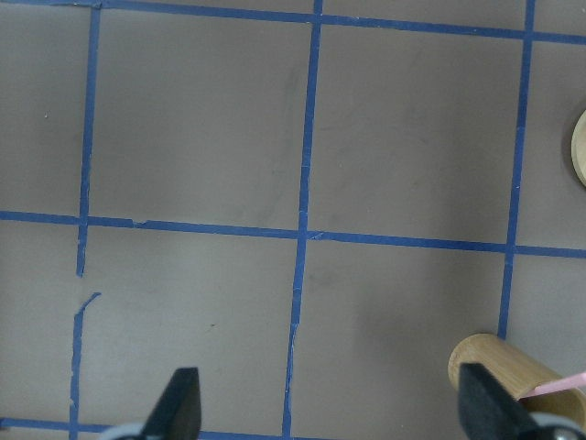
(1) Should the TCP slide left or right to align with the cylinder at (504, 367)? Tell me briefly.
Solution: Measured against the claw, the cylinder at (504, 367) lies right.
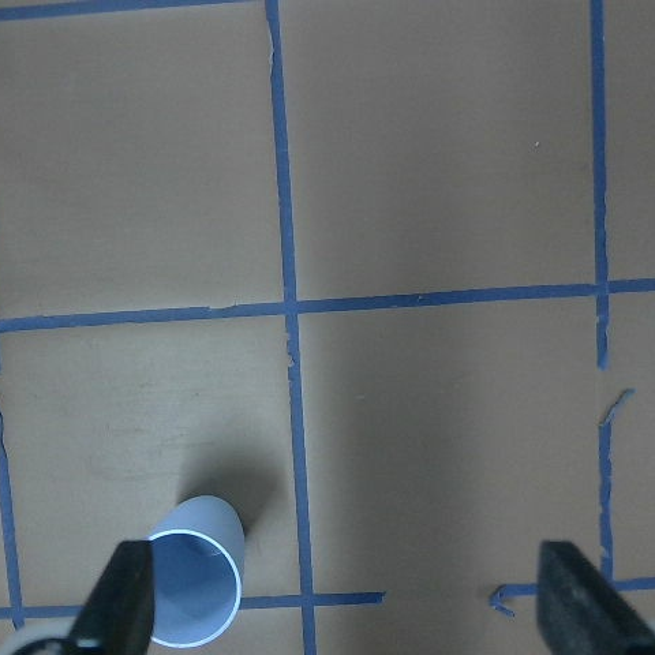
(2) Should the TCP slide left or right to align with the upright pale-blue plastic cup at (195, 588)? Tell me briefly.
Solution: Measured against the claw, the upright pale-blue plastic cup at (195, 588) lies left.
